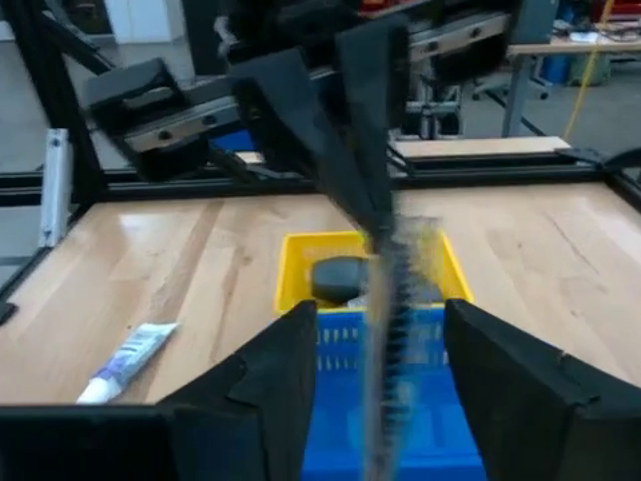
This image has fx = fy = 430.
Query: Estimate the camera's range to the spot at pixel x=444, y=72.
Result: ~19.9 centimetres.
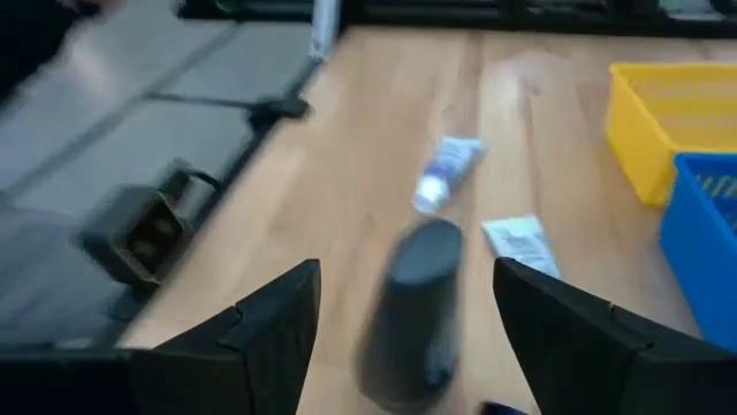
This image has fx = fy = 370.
Query: Estimate the camera's range to the spot at pixel x=235, y=92.
Result: ~205.5 centimetres.
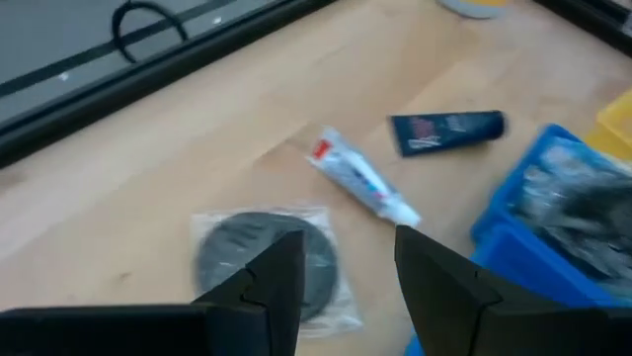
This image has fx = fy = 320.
Query: Estimate the camera's range to the spot at pixel x=254, y=167.
Result: ~26.6 centimetres.
